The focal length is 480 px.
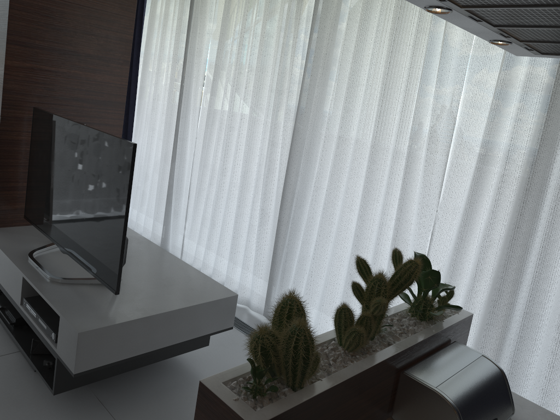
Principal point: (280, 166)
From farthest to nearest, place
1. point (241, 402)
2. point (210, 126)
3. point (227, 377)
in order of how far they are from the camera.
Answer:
point (210, 126), point (227, 377), point (241, 402)

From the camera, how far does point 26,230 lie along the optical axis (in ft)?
10.1

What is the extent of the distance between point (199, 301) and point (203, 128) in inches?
72.7

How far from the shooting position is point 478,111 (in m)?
2.40

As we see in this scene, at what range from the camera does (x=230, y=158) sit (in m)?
3.77

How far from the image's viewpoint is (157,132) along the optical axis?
4509 millimetres

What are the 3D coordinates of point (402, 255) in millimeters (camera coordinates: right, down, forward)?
(350, 254, 1383)

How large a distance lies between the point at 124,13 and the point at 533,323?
304 cm

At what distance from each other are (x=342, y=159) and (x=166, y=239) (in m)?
2.11

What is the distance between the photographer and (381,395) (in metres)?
1.29

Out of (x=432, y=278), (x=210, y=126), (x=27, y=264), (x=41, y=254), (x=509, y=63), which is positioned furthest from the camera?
(x=210, y=126)

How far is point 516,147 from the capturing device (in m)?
2.27

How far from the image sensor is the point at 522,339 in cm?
223

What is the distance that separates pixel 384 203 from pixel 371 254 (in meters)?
0.33

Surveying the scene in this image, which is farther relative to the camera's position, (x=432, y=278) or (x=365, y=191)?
(x=365, y=191)

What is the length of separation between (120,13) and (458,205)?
2489 millimetres

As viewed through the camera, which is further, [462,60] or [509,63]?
[462,60]

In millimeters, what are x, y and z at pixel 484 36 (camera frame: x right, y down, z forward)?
(469, -299, 1107)

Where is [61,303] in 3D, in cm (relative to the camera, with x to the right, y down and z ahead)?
(-100, 63, 221)

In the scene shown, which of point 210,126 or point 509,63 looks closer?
point 509,63

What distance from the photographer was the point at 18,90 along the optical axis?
2946 millimetres

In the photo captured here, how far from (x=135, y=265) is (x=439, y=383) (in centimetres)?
195

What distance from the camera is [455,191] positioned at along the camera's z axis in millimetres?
2474
